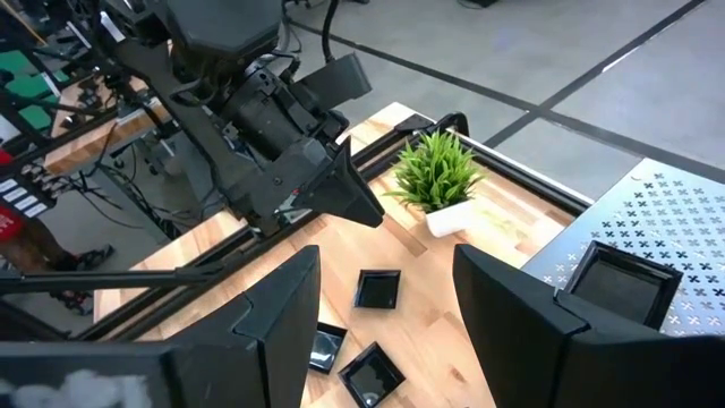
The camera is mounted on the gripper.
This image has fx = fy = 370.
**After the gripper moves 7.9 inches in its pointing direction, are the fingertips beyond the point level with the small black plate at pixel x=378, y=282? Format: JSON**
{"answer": false}

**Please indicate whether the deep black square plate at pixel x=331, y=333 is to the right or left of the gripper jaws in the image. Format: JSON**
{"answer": "left"}

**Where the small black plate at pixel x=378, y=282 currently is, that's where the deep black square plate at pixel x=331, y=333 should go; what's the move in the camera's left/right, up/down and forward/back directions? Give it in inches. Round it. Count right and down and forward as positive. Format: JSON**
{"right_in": 3, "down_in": -2, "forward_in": 2}

